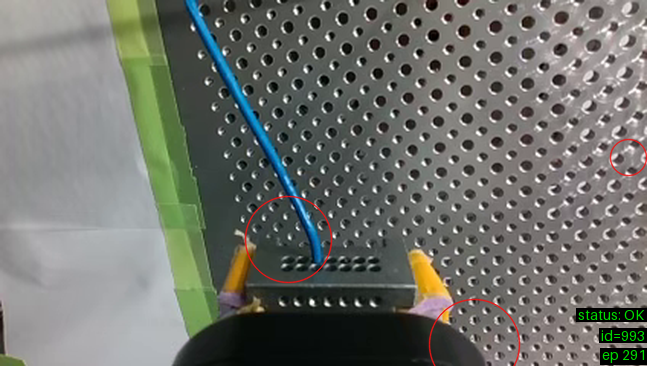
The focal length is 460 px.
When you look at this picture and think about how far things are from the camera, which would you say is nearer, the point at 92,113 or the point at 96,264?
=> the point at 92,113
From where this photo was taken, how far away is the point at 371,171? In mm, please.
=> 364 mm
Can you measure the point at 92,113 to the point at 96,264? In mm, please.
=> 163 mm
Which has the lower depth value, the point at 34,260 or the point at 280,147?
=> the point at 280,147
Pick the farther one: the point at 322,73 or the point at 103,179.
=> the point at 103,179
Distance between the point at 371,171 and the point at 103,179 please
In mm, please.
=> 247 mm
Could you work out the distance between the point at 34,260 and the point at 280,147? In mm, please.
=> 329 mm
